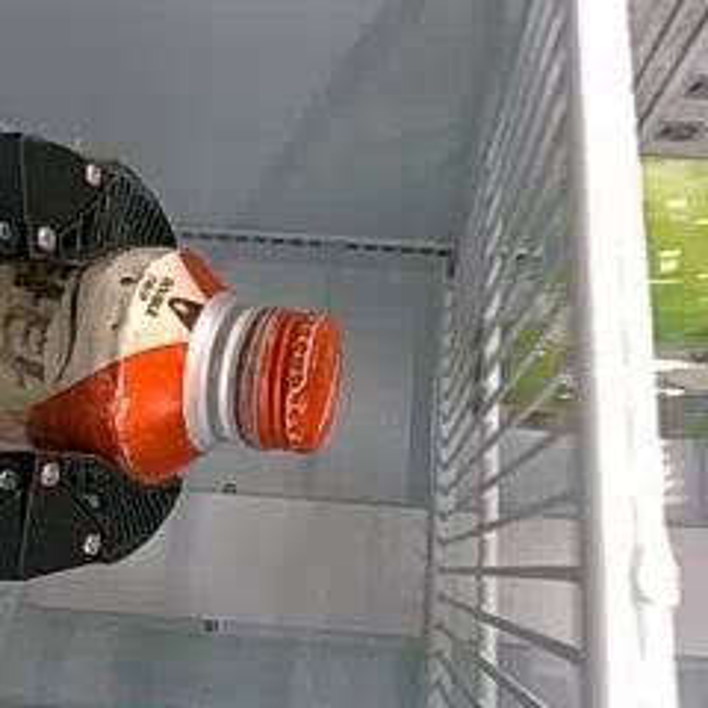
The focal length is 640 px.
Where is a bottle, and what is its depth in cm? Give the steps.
Pixel: (107, 361)
Edges: (91, 266), (91, 452)
Size in pixels = 452 - 266 = 186 px
True size ≈ 4.1 cm
Distance = focal length · true size / size in pixels = 640 · 4.1 / 186 = 14.1 cm
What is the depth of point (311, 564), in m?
0.436
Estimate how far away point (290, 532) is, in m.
0.443
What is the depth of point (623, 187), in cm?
14.0
